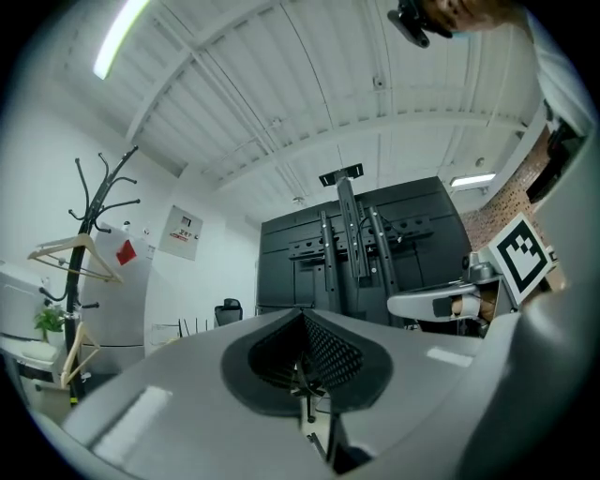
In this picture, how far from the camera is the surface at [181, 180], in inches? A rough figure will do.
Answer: 59 in, roughly.
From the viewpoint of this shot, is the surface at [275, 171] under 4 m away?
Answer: yes
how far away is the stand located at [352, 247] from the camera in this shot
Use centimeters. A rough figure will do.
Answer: 57 cm or so.
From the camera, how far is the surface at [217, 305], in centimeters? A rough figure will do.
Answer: That's 173 cm.
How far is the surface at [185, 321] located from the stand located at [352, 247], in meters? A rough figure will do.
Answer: I'd say 1.48 m.
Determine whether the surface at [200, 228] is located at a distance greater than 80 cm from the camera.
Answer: yes
